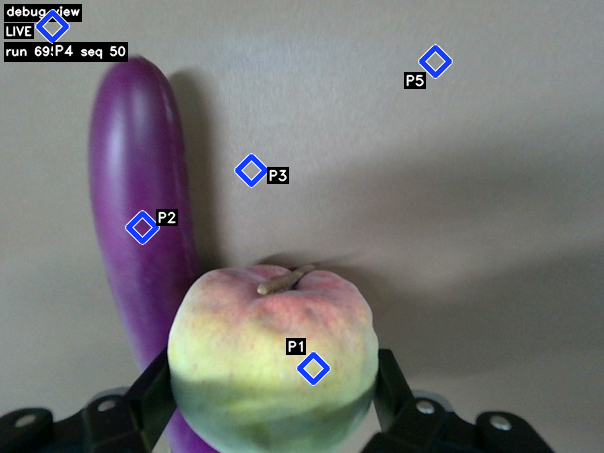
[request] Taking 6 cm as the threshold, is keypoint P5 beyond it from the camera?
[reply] Yes.
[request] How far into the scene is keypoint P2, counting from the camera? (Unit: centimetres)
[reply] 14.5 cm.
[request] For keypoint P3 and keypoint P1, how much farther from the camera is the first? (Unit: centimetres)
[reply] 5.7 cm.
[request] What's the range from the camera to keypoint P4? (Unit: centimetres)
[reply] 17.6 cm.
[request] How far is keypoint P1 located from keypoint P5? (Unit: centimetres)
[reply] 12.3 cm.
